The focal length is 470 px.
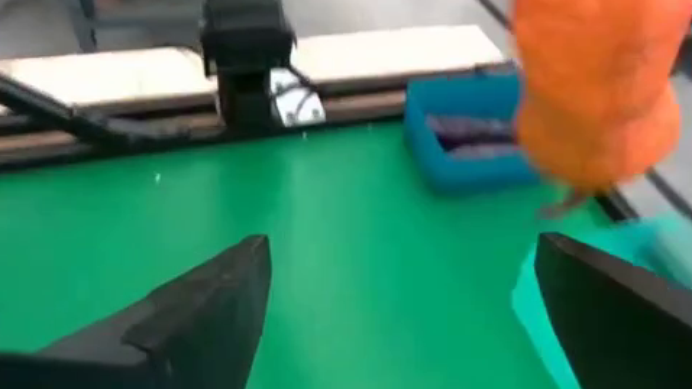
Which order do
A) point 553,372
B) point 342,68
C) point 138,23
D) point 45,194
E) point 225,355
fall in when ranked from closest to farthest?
point 225,355 → point 553,372 → point 45,194 → point 342,68 → point 138,23

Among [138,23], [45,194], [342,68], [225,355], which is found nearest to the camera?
[225,355]

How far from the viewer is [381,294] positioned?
43.8 cm

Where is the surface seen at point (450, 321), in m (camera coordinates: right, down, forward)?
(0.096, 0.115, 0.427)

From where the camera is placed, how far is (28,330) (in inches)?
15.15

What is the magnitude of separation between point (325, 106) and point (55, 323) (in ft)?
1.172

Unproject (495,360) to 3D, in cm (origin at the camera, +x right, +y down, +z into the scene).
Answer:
(13.0, 14.4, 40.8)

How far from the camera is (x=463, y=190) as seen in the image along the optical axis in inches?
20.42

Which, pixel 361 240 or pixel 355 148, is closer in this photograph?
pixel 361 240

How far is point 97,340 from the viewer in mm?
65

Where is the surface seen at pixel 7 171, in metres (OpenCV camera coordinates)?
(-0.348, -0.024, 0.484)

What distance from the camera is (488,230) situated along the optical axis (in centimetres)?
49.8

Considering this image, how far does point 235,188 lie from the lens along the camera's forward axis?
502 mm

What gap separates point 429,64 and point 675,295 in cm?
63.4

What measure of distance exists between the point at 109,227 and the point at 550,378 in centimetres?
42.7

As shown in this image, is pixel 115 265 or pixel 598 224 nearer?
pixel 115 265

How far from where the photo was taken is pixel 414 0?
98.45 inches

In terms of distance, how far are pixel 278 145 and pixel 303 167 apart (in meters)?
0.044

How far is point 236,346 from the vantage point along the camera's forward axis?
8.9cm

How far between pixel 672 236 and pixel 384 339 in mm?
302

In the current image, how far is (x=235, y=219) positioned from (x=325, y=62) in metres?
0.277

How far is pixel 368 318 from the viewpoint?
422 mm
